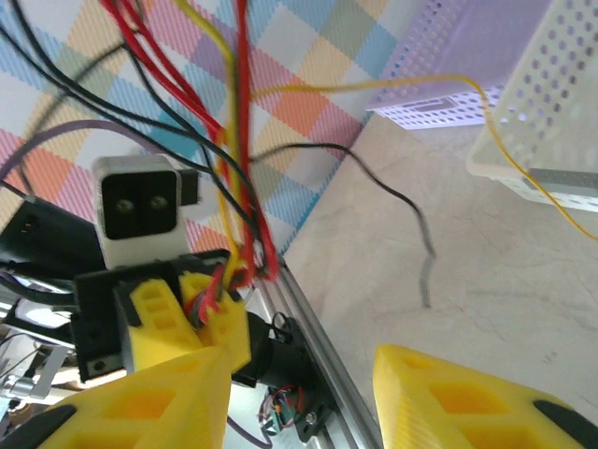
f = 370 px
Prompt: Say the depth of the surface at (x=363, y=265). Don't use digits.
Response: fifty-three centimetres

Prompt: What is the depth value of the surface at (x=207, y=393)? Don't use digits.
Response: seven centimetres

Prompt: Depth to the surface at (x=321, y=201), please. Don't use digits.
Response: seventy-four centimetres

